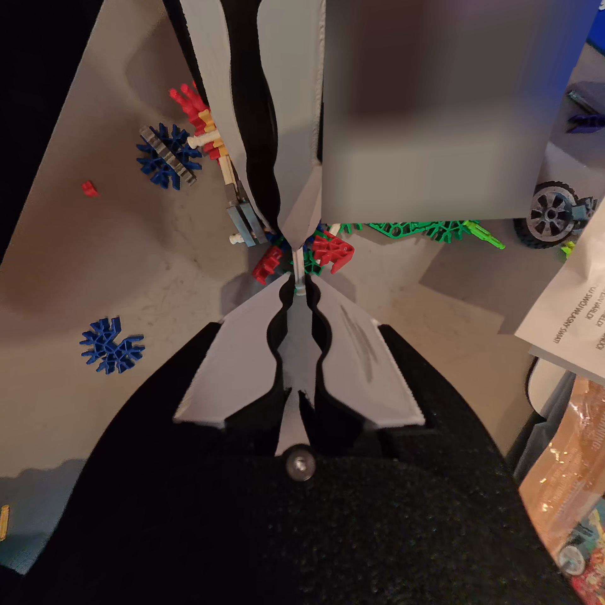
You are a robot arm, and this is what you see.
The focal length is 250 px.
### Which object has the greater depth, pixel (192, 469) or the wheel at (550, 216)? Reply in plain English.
From the camera's viewpoint, the farther of pixel (192, 469) and the wheel at (550, 216) is the wheel at (550, 216).

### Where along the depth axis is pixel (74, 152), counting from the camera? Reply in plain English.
Measured from the camera, pixel (74, 152) is 0.160 m away.

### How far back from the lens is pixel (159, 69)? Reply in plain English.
Looking through the camera, pixel (159, 69) is about 0.159 m away.

